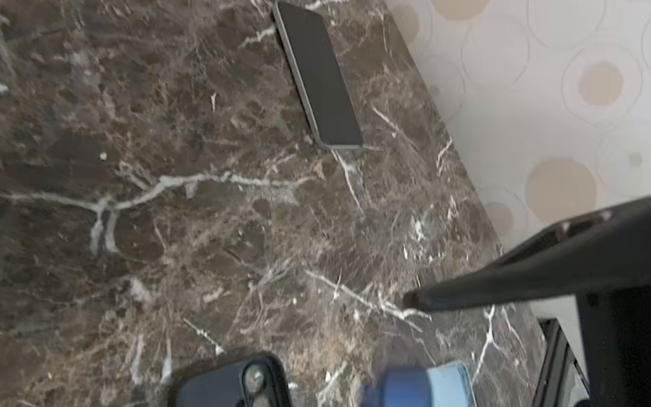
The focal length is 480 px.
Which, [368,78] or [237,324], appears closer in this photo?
[237,324]

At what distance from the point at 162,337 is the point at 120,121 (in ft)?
0.412

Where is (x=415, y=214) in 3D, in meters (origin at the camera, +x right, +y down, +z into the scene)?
(0.105, 0.012, 0.535)

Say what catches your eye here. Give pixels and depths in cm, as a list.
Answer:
- dark phone (318, 74): 48.2 cm

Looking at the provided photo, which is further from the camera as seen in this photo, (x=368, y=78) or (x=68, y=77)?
(x=368, y=78)

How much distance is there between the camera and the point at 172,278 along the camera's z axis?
11.86 inches

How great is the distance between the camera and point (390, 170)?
0.531 meters

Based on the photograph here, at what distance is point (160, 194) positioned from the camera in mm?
315

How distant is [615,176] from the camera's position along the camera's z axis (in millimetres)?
648

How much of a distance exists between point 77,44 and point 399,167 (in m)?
0.336

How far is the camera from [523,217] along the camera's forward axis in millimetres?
740

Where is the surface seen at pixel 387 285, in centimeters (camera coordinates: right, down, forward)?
(6.1, 7.3, 45.2)

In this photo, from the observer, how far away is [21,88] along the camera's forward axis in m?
0.279

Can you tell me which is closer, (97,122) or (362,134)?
(97,122)

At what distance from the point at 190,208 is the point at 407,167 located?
0.997 feet

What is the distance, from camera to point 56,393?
0.788 feet

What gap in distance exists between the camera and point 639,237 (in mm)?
113

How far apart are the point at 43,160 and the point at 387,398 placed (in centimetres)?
26.1
